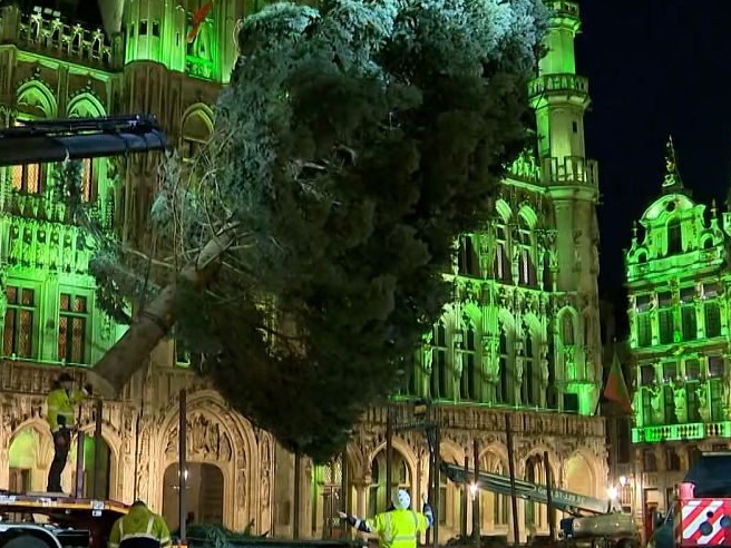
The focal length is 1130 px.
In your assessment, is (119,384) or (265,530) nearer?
(119,384)

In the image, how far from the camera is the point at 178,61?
99.0 feet

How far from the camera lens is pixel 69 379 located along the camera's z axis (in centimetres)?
1953

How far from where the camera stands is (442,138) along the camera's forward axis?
18.6m

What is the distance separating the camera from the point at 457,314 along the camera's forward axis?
3733 centimetres

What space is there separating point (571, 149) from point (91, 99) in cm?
1878

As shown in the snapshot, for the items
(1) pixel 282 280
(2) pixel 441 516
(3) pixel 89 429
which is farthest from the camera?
(2) pixel 441 516

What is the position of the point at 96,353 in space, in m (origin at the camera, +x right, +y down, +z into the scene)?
(-6.79, 2.01, 28.09)

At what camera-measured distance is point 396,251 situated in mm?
18201

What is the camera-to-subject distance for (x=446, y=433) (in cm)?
3547

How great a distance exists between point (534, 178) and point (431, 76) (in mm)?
22036

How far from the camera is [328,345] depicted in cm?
1816

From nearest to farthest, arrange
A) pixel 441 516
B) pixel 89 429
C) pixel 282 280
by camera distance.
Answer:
pixel 282 280 → pixel 89 429 → pixel 441 516

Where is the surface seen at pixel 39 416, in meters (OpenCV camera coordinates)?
(-7.80, 3.41, 26.53)

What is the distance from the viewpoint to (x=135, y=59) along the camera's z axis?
96.5 ft

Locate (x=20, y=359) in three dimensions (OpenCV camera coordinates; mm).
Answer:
(-8286, 2049, 26606)

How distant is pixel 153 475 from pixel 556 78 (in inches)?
871

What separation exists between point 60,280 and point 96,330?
5.10 feet

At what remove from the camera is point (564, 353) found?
39721mm

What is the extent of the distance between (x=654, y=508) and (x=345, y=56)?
100ft

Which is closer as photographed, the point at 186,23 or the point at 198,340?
the point at 198,340

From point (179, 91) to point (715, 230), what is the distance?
22.9 metres
